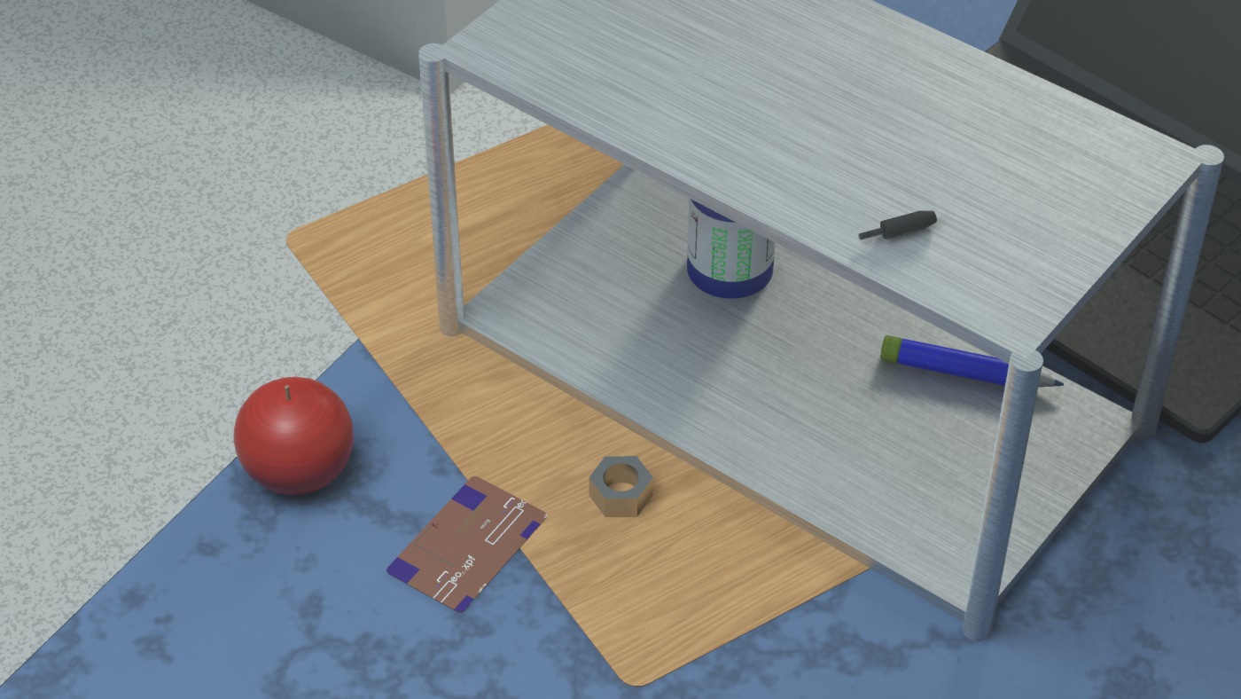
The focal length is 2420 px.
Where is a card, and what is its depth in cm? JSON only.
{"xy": [466, 544], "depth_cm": 138.2}
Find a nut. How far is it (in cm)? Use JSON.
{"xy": [620, 474], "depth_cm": 140.9}
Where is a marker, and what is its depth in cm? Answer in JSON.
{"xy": [950, 361], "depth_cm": 145.1}
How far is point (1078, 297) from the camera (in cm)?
121.1
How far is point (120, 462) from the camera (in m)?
2.40
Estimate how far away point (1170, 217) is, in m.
1.55
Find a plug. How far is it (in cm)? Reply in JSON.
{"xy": [902, 224], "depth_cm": 123.4}
